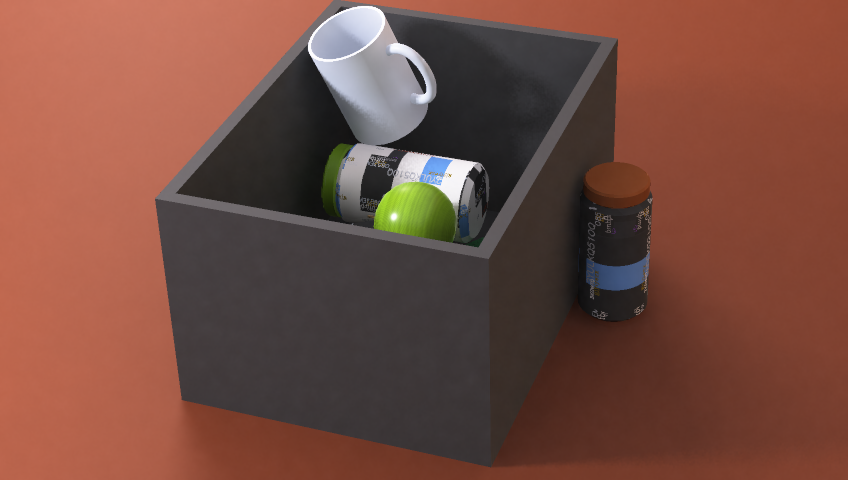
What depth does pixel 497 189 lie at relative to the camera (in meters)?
1.88

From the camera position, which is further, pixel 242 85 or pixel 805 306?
pixel 242 85

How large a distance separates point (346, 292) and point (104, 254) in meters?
0.44

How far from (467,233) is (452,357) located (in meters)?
0.26

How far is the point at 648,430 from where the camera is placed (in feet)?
5.22

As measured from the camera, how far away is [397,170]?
68.56 inches

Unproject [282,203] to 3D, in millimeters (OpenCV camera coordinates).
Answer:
(-140, -36, 1762)

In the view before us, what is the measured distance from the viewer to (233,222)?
1508 millimetres

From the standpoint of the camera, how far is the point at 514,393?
1592mm

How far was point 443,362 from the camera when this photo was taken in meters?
1.51

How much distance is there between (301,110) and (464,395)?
39.0 centimetres

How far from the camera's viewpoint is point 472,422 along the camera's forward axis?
5.039 feet

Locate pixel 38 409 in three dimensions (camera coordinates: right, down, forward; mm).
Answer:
(-354, 156, 1642)

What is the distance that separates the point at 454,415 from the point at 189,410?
0.26 meters

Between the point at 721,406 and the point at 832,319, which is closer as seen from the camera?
the point at 721,406

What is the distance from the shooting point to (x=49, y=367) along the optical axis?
169.4cm

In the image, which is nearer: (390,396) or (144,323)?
(390,396)
